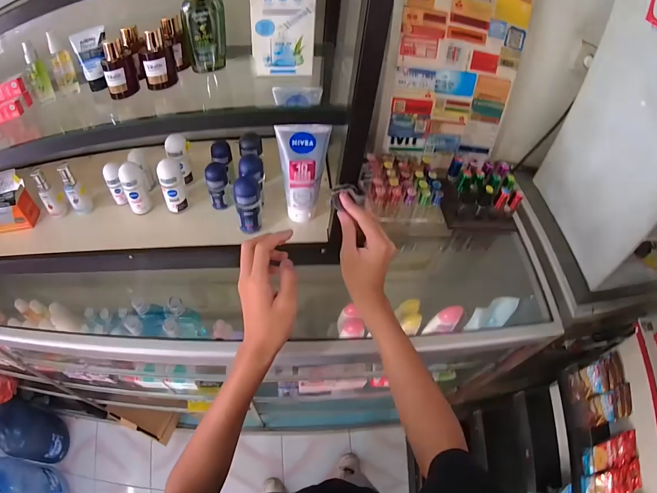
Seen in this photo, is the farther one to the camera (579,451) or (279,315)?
(579,451)

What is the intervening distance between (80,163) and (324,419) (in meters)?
1.16

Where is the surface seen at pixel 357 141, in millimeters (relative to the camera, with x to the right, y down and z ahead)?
(58, -207, 669)

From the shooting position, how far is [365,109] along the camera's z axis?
0.62m

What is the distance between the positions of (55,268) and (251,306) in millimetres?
536

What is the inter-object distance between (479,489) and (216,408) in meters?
0.83

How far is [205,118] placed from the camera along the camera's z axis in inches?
19.60

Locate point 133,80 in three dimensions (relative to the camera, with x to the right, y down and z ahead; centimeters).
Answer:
(-25.7, -23.0, 38.3)

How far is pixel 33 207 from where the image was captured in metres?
0.50

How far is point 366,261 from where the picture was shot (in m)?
0.45

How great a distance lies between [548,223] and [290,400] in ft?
3.04

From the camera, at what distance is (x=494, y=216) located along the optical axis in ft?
2.20

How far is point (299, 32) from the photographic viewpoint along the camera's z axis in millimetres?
384

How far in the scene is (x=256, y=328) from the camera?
373 mm

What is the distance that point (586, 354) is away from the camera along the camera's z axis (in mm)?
1113

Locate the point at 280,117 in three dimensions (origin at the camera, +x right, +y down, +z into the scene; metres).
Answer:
(-0.073, -0.205, 0.524)

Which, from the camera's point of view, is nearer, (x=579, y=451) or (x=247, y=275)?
(x=247, y=275)

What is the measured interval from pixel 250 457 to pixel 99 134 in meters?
1.27

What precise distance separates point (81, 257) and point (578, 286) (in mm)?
1023

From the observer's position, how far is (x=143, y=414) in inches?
40.86
